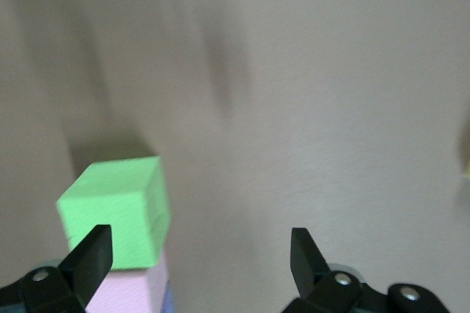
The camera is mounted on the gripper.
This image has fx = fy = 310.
In top-left-origin pixel coordinates, is the y of the pink block located at (130, 291) minus the y of the green block located at (120, 193) positive or negative?
Answer: positive
If a tag for the gripper must sit beside it facing away from the green block located at (120, 193), should it go on the gripper's right or left side?
Answer: right
